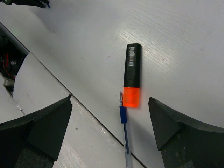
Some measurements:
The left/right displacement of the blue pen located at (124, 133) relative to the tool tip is 2.2 centimeters right.
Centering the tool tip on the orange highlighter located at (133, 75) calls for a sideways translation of 3.4 centimeters right.
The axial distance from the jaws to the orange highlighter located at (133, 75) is 7.0 centimeters.
